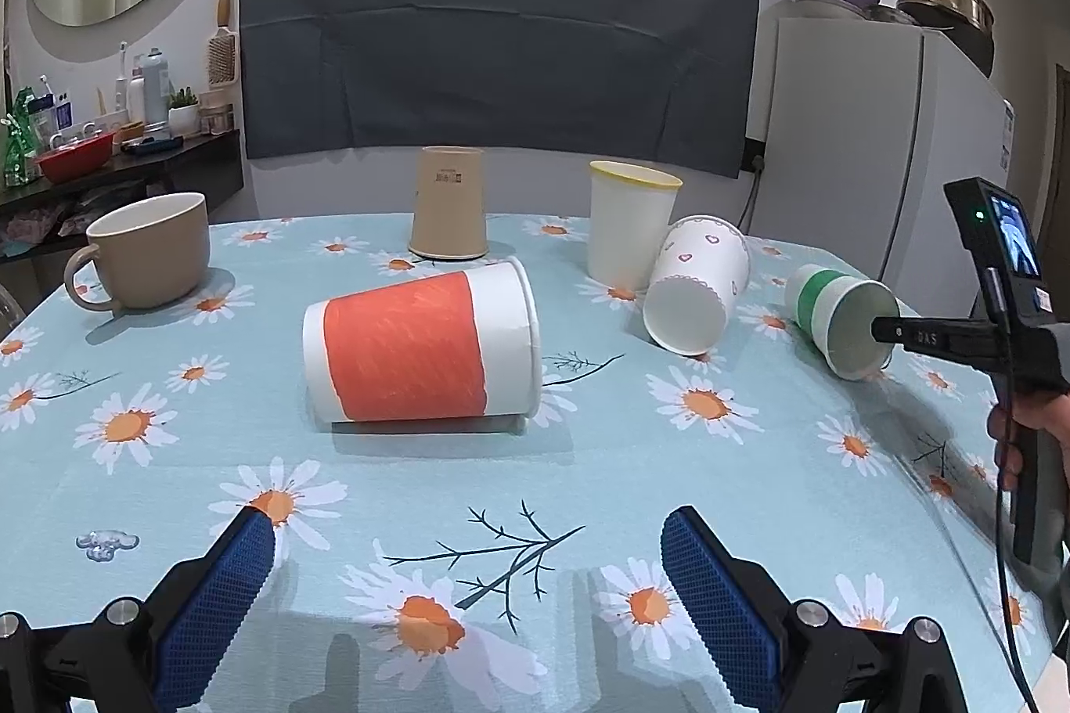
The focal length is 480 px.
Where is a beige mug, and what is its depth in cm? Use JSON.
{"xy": [151, 249], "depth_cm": 27.2}
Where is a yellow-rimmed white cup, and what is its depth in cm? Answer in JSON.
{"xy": [633, 199], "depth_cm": 31.4}
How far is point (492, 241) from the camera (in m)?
0.433
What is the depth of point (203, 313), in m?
0.300
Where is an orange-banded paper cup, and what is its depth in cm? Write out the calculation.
Position in the image: (451, 344)
Opposite edges: (303, 349), (538, 335)
Size in pixels = √((538 - 303)² + (349 - 335)²) = 235 px
True size ≈ 9.2 cm
Distance from the camera = focal length · true size / size in pixels = 480 · 9.2 / 235 = 18.8 cm
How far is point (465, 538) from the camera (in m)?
0.167
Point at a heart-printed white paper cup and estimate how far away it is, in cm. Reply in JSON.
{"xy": [699, 281], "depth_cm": 24.9}
